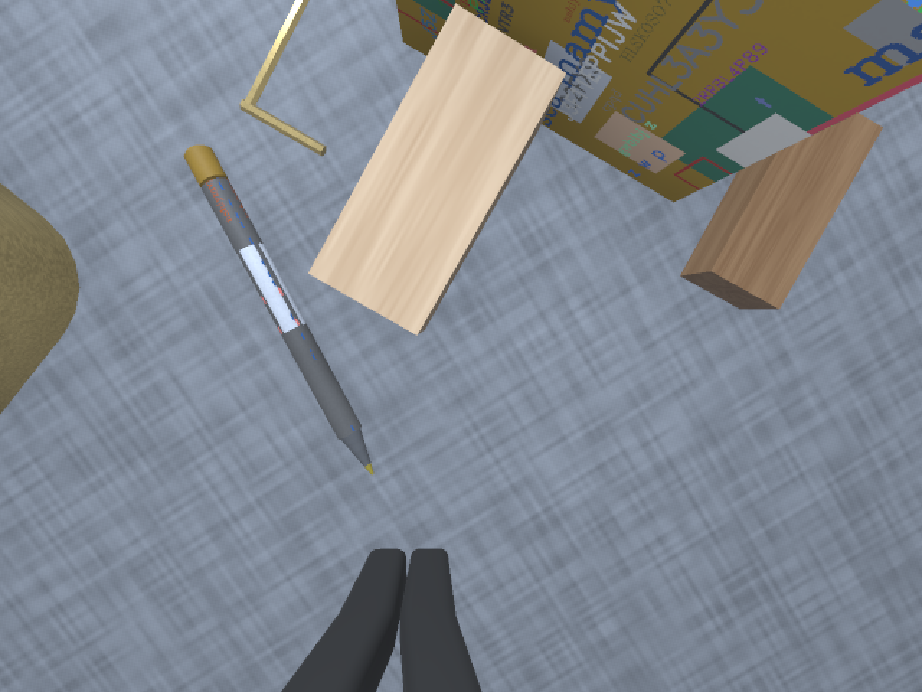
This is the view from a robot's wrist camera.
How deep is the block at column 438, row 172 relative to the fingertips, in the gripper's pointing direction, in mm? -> 20
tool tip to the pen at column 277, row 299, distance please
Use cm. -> 8.9
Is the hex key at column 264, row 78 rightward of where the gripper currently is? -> no
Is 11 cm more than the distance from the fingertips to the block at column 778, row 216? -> no
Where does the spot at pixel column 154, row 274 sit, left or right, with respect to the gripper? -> left
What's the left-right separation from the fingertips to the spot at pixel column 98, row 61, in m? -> left: 0.103
